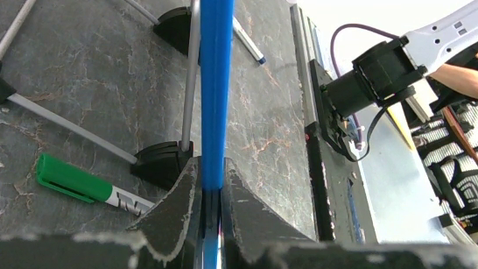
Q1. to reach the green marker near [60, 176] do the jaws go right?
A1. No.

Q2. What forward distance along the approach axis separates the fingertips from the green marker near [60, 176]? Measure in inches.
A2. Around 0.8 inches to go.

